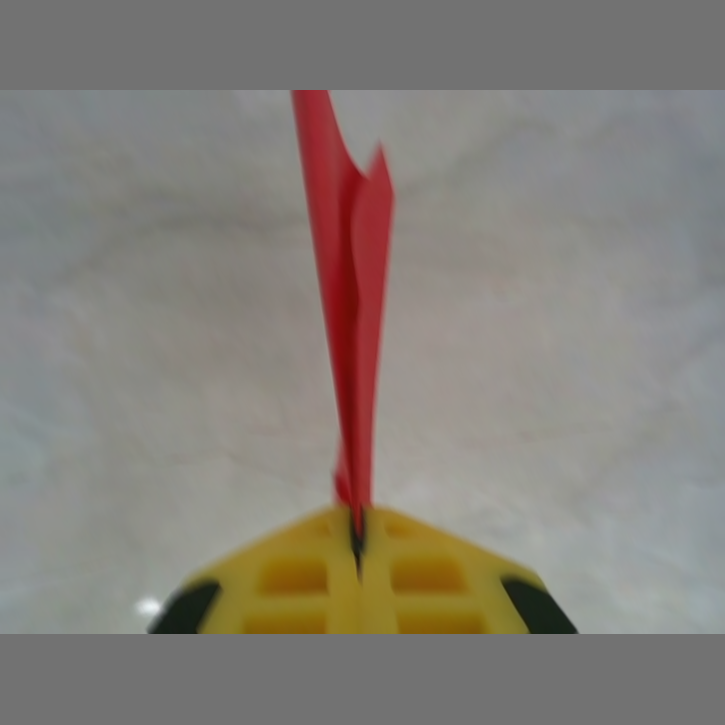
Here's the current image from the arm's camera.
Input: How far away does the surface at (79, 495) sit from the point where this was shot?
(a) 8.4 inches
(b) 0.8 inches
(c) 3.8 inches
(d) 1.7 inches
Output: (a) 8.4 inches
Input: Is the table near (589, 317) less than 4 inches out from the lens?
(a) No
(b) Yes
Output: (a) No
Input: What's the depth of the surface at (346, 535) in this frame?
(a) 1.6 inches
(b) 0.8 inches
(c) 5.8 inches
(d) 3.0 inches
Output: (d) 3.0 inches
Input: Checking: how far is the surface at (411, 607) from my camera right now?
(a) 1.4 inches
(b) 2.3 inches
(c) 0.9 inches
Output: (b) 2.3 inches
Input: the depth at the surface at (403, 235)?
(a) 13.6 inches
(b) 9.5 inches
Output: (b) 9.5 inches
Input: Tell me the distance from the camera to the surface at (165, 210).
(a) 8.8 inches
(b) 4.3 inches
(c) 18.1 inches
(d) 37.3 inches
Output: (a) 8.8 inches
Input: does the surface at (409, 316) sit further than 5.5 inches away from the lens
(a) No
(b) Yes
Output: (b) Yes
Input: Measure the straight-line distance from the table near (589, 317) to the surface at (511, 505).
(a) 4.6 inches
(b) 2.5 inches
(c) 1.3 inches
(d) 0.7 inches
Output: (a) 4.6 inches
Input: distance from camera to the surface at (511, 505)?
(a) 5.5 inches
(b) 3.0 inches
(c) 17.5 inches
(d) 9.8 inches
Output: (d) 9.8 inches
